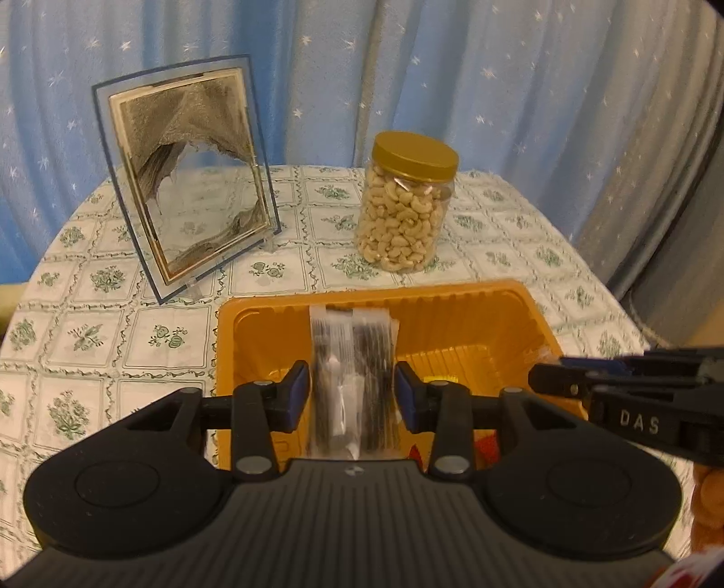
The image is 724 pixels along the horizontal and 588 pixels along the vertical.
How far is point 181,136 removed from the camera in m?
0.259

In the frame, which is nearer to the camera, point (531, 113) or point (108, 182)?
point (108, 182)

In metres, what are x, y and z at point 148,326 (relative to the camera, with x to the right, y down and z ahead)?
(-0.201, 0.040, 0.284)

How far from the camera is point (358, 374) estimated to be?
0.477 feet

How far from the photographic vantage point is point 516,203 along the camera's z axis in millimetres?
566

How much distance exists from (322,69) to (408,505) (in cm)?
55.6

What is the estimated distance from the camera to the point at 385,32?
0.432 meters

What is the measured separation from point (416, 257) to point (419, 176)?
0.100 m

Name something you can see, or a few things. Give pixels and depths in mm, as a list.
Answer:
- orange tray (453, 312): 287 mm

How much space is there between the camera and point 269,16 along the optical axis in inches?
16.39

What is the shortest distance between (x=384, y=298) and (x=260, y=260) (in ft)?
0.576

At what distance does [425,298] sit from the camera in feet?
0.886

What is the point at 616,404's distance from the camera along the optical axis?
105 millimetres

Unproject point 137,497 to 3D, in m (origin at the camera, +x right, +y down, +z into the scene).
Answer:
(-0.039, 0.038, 0.043)

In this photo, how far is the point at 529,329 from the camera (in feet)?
0.892

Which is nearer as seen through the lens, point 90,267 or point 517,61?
point 90,267

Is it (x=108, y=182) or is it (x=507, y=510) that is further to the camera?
(x=108, y=182)

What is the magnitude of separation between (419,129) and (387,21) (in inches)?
9.77
